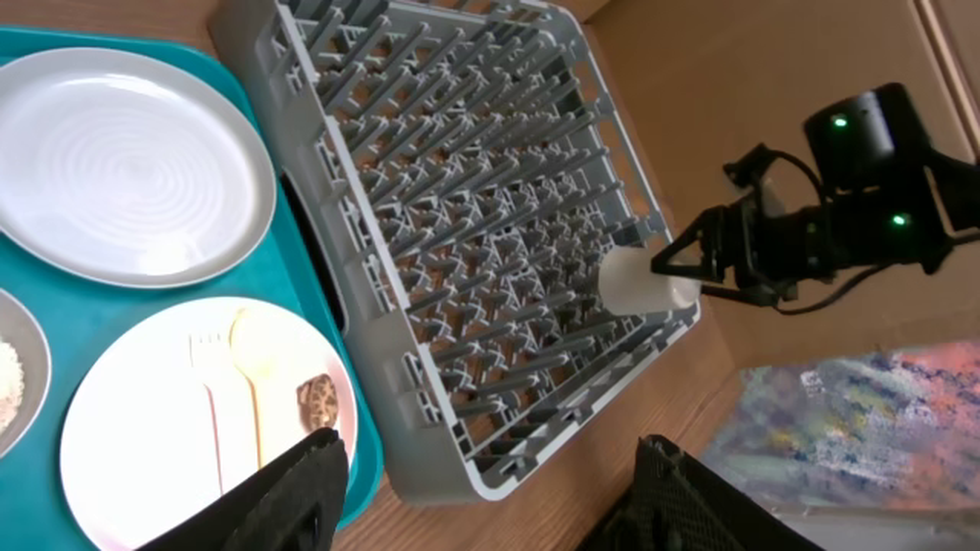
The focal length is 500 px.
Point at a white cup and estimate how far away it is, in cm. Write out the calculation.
Pixel: (631, 282)
Endpoints: (649, 250), (649, 312)
Size in the image = 312 - 250 = 62 px
Actual size ≈ 6.5 cm
Distance from the camera = focal length · actual size / size in the image = 500 · 6.5 / 62 = 52.4 cm
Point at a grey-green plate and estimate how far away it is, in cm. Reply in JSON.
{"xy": [130, 161], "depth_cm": 36.7}
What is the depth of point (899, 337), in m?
0.812
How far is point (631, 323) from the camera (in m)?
0.732
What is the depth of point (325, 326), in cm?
42.3
